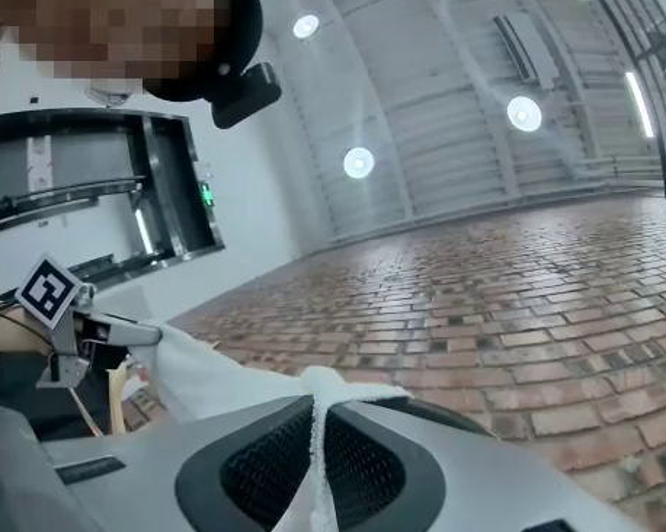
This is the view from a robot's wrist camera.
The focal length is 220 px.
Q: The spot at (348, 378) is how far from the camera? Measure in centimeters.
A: 48.1 cm.
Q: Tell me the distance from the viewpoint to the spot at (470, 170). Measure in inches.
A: 136.6 in.
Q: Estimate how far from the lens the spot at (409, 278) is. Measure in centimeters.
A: 109.1 cm.
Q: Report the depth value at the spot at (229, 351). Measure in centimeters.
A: 79.9 cm.
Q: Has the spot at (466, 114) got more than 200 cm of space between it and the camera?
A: Yes.
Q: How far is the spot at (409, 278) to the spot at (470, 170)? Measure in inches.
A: 142.5 in.
